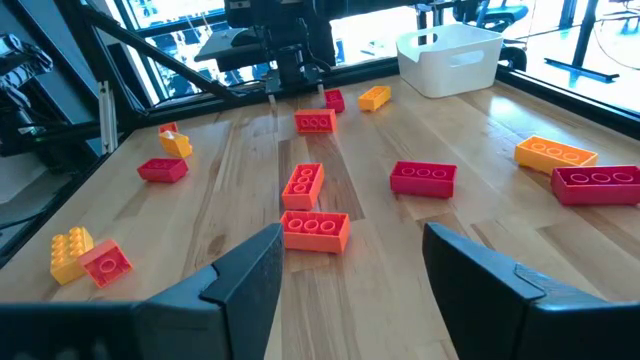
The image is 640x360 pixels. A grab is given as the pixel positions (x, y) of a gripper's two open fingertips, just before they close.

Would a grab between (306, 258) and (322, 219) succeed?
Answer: Yes

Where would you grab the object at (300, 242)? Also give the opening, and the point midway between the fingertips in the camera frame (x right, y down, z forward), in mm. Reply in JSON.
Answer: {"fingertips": [[282, 247], [354, 222]], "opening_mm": 73, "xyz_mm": [-7, 51, 312]}

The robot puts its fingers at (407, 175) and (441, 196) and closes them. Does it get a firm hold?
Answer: No

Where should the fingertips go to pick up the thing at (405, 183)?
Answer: [[383, 182], [465, 189]]

